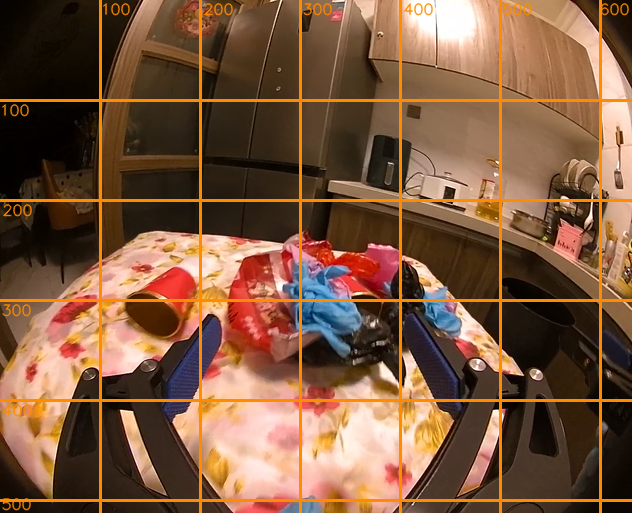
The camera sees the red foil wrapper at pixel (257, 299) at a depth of 0.276 m.
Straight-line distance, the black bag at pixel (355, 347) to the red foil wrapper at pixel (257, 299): 0.126 m.
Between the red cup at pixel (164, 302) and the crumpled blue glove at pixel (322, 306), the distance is 0.162 m.
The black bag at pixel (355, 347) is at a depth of 0.229 m.
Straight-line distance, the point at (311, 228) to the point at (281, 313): 0.780 m.
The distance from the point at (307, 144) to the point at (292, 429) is 0.937 m.
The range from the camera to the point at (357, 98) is 1.049 m.
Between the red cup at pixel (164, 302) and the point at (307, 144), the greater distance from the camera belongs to the point at (307, 144).
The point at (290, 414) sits 0.178 m from the camera.
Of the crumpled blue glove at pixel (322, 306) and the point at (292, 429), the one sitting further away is the crumpled blue glove at pixel (322, 306).
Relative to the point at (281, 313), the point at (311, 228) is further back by 0.763 m.
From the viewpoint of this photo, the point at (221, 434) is 0.140 m away.
